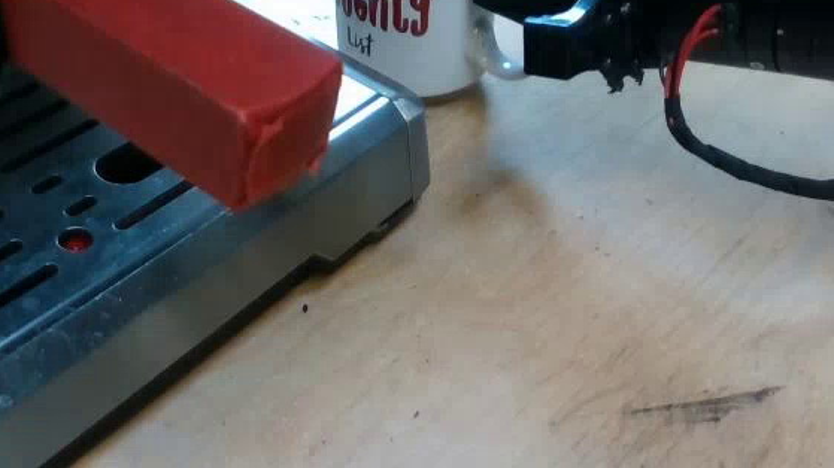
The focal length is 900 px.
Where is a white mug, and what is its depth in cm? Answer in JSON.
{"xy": [414, 30], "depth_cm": 42.6}
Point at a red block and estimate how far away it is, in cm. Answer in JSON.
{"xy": [212, 87], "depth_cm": 11.1}
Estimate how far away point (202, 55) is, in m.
0.114
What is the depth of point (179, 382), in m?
0.327
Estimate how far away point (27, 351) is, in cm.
25.9
